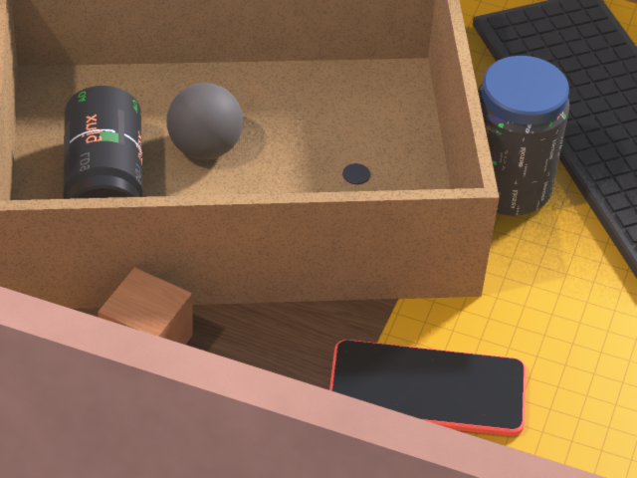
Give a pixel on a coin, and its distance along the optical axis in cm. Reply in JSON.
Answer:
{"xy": [356, 173], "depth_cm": 160.2}

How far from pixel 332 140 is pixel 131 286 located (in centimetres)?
27.9

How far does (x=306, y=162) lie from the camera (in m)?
1.611

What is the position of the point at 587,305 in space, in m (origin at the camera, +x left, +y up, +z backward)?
(-0.224, -0.055, -1.520)

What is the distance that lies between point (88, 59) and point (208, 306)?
1.010 feet

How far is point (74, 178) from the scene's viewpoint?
4.950 ft

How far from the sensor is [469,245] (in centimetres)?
147.1

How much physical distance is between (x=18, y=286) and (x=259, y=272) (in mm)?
193

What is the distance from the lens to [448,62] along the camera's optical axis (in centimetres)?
159.2

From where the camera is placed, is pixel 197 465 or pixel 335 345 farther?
pixel 335 345

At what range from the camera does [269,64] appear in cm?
169.4

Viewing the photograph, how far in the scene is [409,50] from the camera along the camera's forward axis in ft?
5.580

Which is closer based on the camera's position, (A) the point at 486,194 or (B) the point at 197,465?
(B) the point at 197,465

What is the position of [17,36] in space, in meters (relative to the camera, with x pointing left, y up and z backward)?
(0.272, 0.183, -1.649)

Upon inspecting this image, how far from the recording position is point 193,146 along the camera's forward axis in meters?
1.570

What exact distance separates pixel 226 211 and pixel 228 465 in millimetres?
595

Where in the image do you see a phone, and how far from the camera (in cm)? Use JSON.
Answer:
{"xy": [435, 384], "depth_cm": 144.5}

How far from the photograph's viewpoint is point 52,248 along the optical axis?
143.4 cm

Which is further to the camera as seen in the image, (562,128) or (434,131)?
(434,131)
